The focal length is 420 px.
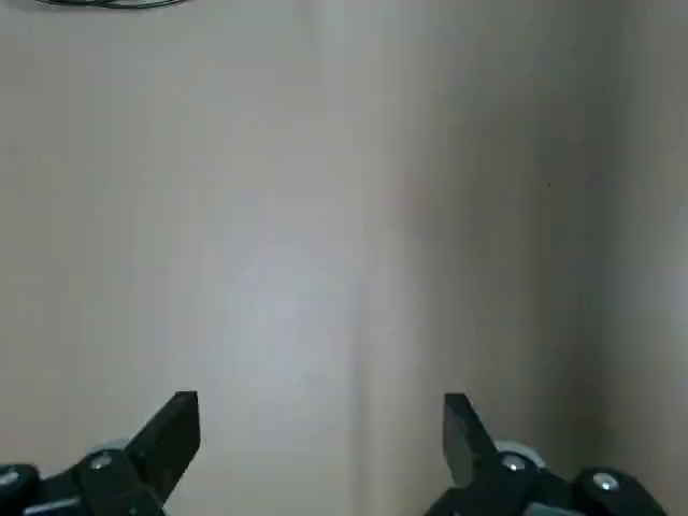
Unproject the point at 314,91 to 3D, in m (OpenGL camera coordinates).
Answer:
(-0.045, 0.244, -0.590)

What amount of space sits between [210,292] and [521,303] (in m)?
0.462

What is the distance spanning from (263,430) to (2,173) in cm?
54.9

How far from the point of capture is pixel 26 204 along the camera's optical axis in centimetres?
61.8

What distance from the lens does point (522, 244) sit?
23.73 inches

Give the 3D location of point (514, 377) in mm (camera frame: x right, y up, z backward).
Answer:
(252, -171, -622)

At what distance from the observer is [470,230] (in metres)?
0.603

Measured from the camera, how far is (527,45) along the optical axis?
576 millimetres

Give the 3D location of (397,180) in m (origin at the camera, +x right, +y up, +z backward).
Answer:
(0.074, 0.120, -0.599)

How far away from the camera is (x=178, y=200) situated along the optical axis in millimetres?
611

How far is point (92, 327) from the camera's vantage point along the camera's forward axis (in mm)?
633

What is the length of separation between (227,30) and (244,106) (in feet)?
0.355

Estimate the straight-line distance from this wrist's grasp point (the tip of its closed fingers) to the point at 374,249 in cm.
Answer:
46.2

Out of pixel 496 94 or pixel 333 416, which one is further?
pixel 333 416

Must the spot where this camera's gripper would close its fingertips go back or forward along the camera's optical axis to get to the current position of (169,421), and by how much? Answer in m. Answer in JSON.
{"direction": "back", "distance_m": 0.036}

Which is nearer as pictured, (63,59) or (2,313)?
(63,59)

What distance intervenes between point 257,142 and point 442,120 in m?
0.266

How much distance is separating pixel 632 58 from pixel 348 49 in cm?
39.4

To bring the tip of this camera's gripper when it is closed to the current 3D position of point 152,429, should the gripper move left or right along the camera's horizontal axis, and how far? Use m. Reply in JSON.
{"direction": "left", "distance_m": 0.045}

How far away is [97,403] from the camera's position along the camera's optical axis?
0.645 meters

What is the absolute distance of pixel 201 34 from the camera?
0.587 m

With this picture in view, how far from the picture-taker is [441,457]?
63.6 cm

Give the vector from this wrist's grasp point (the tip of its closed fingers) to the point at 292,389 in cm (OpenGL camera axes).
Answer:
(-7.2, -14.1, -47.8)

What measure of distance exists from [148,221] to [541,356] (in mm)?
616
